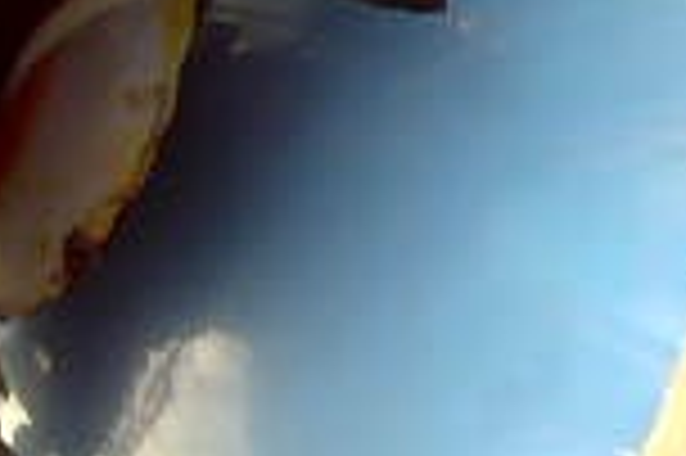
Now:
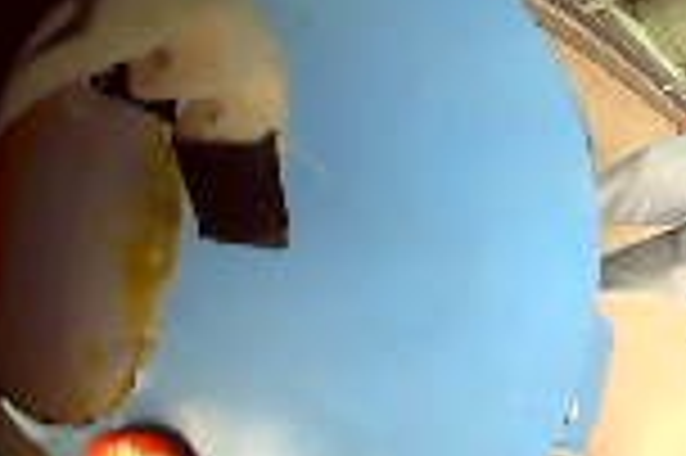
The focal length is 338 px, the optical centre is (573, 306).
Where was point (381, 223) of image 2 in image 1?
[436, 215]
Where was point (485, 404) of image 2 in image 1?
out of view
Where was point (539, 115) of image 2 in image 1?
out of view
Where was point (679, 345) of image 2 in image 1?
hidden
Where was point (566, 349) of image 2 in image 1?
[636, 423]
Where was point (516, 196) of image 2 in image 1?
[646, 201]
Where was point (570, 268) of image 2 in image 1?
[668, 315]
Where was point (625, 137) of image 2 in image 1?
hidden
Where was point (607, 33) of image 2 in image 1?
hidden
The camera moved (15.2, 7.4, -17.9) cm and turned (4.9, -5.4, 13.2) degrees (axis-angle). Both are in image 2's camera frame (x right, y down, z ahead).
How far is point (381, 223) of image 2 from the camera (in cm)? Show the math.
Same point in image 1: (436, 215)
Lens distortion: too large to triangulate
Depth by eye ≈ 32.6 cm
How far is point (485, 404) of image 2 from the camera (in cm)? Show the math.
Same point in image 1: out of view, so can't triangulate
Depth by eye ≈ 42.2 cm
